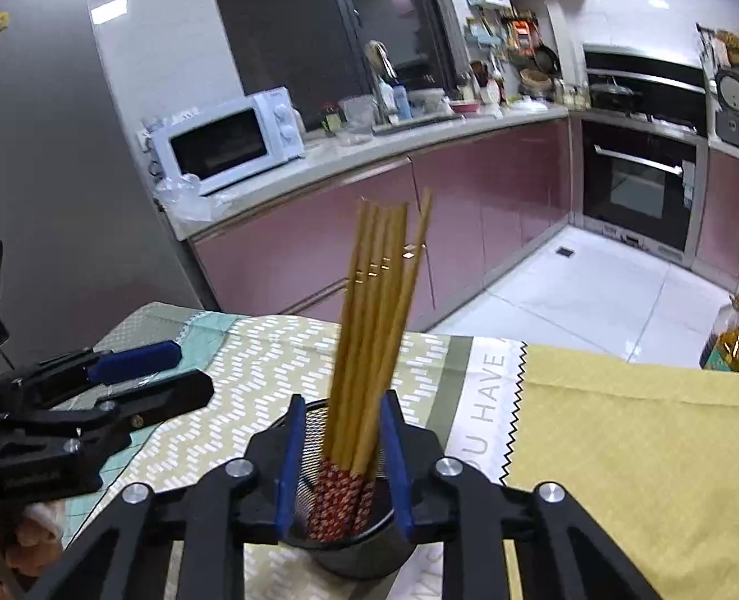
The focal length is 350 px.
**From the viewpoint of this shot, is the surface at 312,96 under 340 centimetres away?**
Yes.

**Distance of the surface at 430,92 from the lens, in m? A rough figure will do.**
1.61 metres or so.

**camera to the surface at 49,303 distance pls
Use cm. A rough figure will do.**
Roughly 50 centimetres from the viewpoint.

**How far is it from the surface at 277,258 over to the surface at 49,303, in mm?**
That's roughly 612 millimetres.

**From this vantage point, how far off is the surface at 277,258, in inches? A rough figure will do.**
It's about 36 inches away.

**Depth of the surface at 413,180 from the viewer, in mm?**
Roughly 1107 millimetres.

